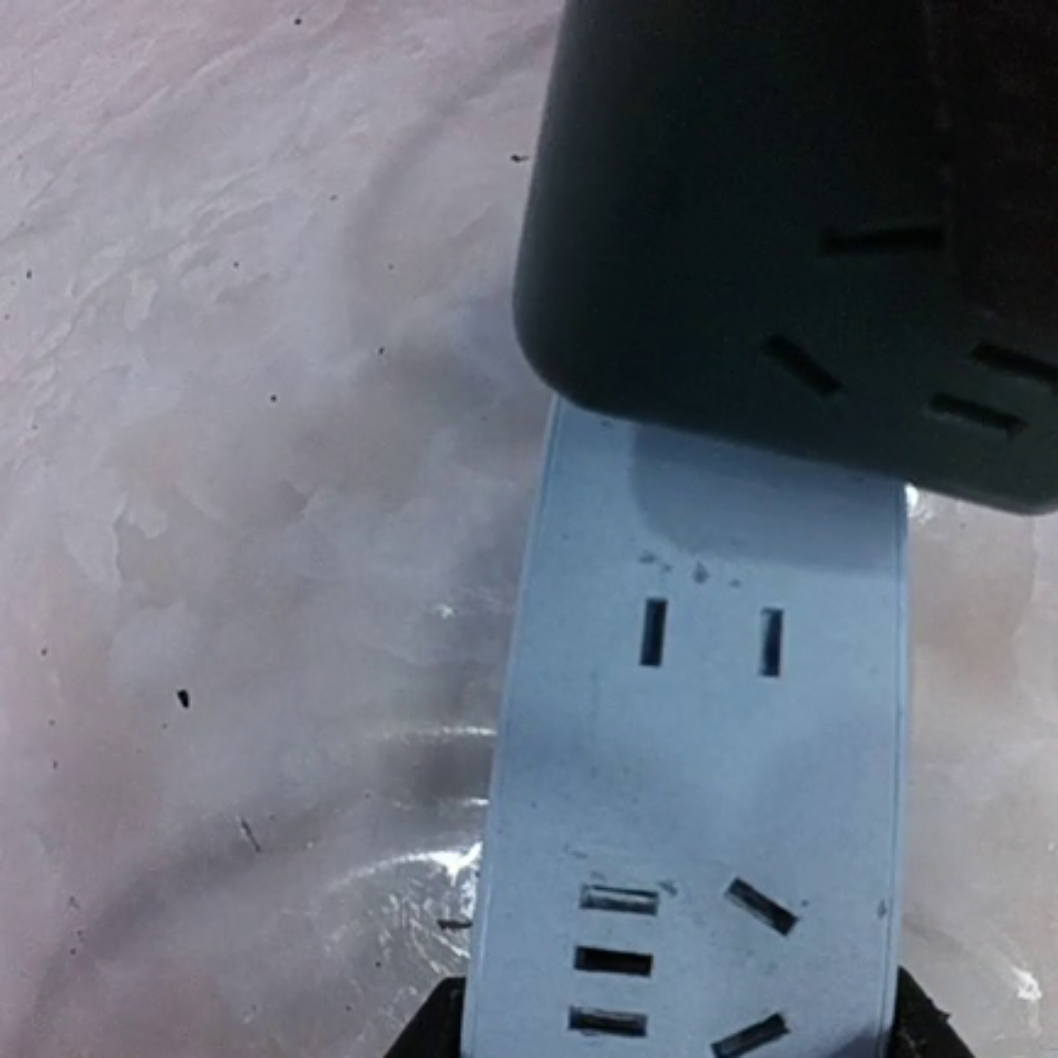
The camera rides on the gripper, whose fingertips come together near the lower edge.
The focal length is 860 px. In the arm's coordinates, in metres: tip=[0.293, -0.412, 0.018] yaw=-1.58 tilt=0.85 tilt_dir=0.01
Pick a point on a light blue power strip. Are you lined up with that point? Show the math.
Light blue power strip: at (681, 988)
Going straight down, the gripper lands at: (668, 1012)
Offset right in the picture ~ 0.002 m
Offset up in the picture ~ 0.004 m
Picture right, in the arm's axes = (cos(yaw), sin(yaw)) = (cos(-1.58), sin(-1.58)) = (-0.009, -1.000)
Picture up, in the arm's axes = (-sin(yaw), cos(yaw)) = (1.000, -0.009)
Move = offset right * picture right + offset up * picture up = 0.002 * (-0.009, -1.000) + 0.004 * (1.000, -0.009) = (0.004, -0.002) m
Goal = tip + move = (0.293, -0.412) + (0.004, -0.002) = (0.297, -0.414) m
Distance to move = sqrt(0.004**2 + (-0.002)**2) = 0.004 m
Lined up (within 0.02 m)? 0.004 < 0.02, so yes
